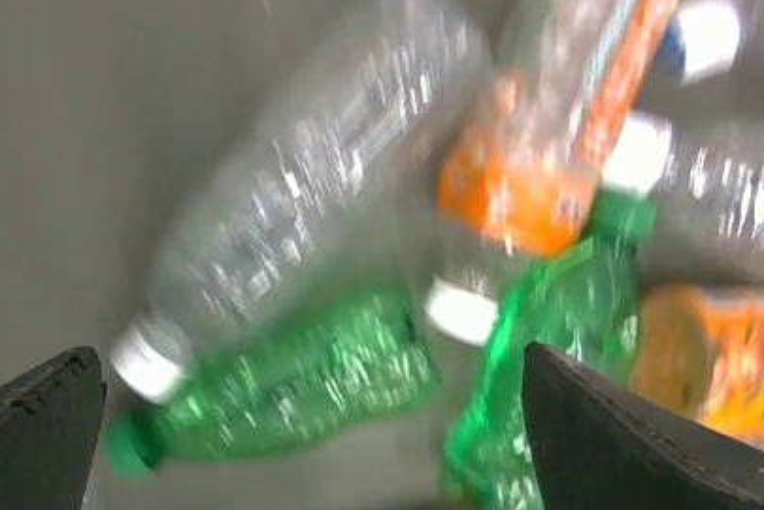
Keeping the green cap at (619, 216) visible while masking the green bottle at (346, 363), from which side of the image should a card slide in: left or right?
left
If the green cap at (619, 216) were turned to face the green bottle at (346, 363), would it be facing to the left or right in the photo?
left
